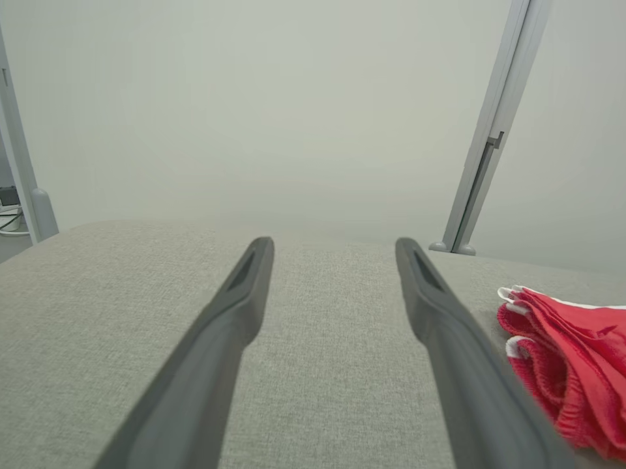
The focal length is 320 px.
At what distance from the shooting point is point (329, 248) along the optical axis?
0.417m

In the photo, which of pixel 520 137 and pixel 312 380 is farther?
pixel 520 137

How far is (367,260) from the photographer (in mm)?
394

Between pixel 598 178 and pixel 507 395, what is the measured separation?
32.35 inches

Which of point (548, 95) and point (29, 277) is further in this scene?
point (548, 95)

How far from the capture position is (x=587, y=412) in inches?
7.05

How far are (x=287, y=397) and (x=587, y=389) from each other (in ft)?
0.631

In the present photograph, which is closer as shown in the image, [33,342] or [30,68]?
[33,342]

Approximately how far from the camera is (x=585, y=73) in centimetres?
53.6

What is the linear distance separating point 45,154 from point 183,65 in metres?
0.430

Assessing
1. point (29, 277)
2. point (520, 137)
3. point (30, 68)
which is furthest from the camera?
point (30, 68)

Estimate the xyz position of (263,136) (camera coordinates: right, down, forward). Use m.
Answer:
(-0.105, -0.211, 0.689)

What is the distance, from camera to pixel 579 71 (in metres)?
0.537

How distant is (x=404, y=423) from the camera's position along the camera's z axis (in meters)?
0.209

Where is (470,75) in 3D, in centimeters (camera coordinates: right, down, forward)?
(30.1, -30.7, 57.2)

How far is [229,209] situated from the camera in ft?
2.569

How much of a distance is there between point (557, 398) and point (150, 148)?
2.675ft

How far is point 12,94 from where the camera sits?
2.414 feet

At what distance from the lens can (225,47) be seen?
621 millimetres

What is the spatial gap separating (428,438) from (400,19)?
637 millimetres

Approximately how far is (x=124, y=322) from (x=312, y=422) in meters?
0.179

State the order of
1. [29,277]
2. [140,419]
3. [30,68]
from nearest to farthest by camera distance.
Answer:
[140,419]
[29,277]
[30,68]

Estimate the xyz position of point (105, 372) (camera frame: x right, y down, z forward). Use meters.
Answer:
(-0.146, 0.097, 0.238)
